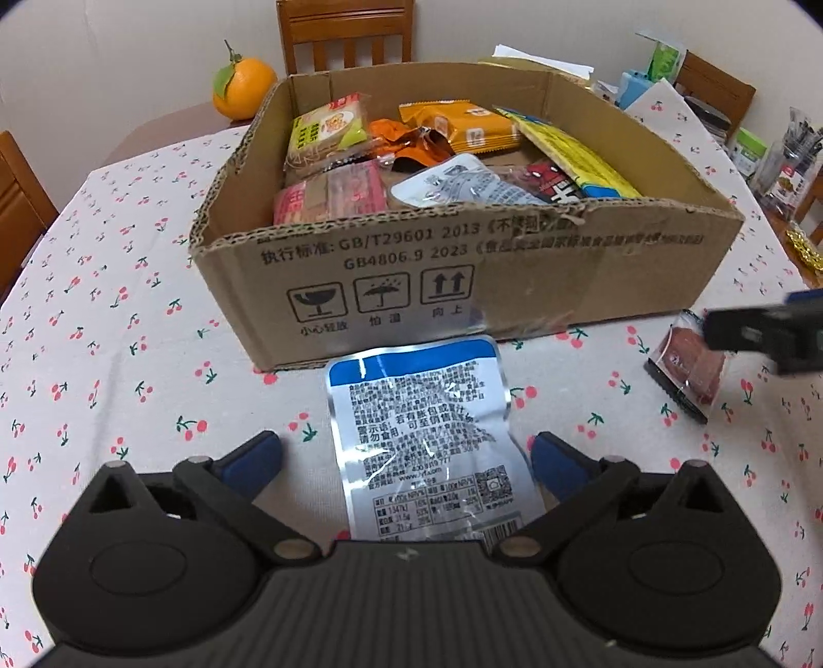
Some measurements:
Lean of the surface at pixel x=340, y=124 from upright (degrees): 73 deg
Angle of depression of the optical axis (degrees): 54 deg
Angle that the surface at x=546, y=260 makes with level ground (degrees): 90 deg
